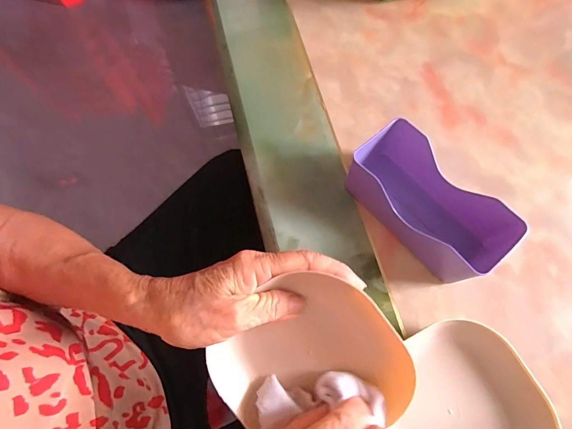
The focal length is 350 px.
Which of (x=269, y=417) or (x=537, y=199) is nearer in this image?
(x=269, y=417)

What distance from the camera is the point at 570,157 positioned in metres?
0.38

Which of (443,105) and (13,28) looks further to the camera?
(13,28)

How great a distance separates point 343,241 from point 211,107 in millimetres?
1086

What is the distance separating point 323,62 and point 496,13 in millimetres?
240

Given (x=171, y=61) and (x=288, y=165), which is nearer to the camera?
(x=288, y=165)

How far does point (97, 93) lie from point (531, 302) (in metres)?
1.52

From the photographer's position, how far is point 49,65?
1308 millimetres

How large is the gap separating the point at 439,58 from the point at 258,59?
0.716ft

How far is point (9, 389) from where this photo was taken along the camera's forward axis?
22.0 centimetres

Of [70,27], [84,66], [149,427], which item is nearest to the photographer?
[149,427]

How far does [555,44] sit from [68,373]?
620mm

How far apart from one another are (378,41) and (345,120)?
0.414ft

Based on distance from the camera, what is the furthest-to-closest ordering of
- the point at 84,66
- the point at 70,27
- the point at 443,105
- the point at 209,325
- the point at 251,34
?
the point at 84,66 → the point at 70,27 → the point at 251,34 → the point at 443,105 → the point at 209,325

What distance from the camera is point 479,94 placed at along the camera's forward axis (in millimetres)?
407

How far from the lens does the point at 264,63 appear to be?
42.3cm

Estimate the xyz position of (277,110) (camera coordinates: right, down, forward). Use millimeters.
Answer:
(-9, -117, 398)

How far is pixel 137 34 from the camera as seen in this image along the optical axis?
3.757 feet

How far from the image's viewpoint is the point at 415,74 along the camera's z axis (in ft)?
1.38

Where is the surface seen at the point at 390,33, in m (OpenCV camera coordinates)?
(0.131, -0.227, 0.442)

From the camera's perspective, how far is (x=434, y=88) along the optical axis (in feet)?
1.35

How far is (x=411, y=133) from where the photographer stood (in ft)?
1.06

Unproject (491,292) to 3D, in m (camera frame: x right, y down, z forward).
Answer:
(0.190, 0.072, 0.327)
